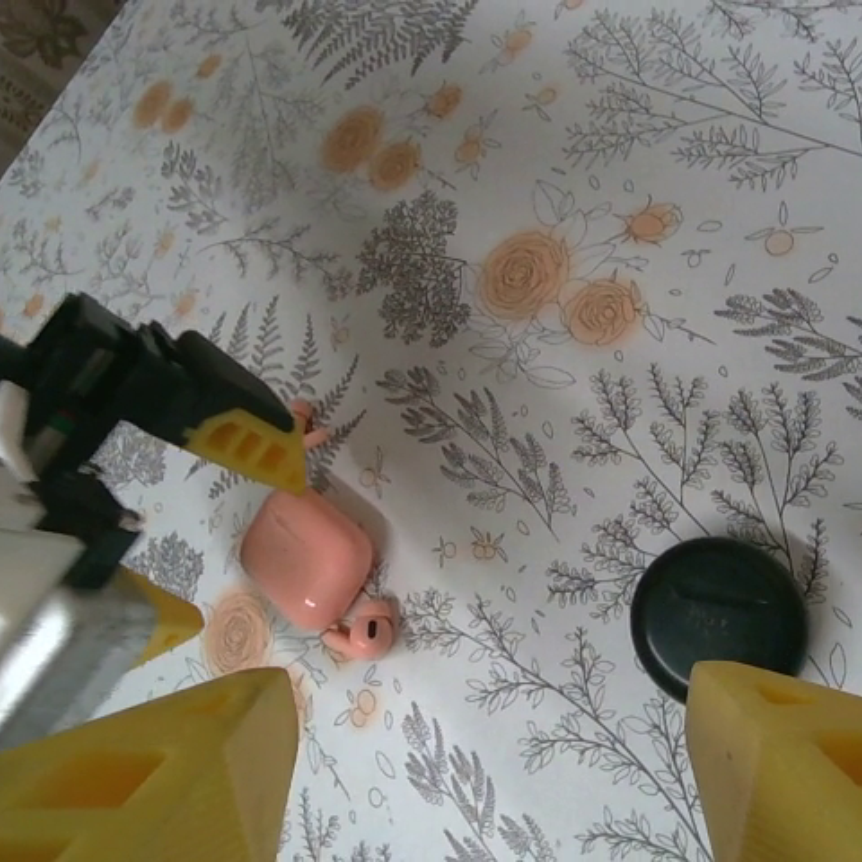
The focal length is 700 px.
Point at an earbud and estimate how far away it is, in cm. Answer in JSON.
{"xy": [363, 627], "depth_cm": 25.4}
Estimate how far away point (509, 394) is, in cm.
27.1
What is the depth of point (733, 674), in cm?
8.4
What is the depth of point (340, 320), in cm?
32.9
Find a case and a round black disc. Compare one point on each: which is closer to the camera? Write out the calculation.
Case: pixel (302, 554), depth ≈ 26.9 cm
Round black disc: pixel (721, 618), depth ≈ 19.1 cm
Comparison: 19.1 < 26.9
Closer: round black disc
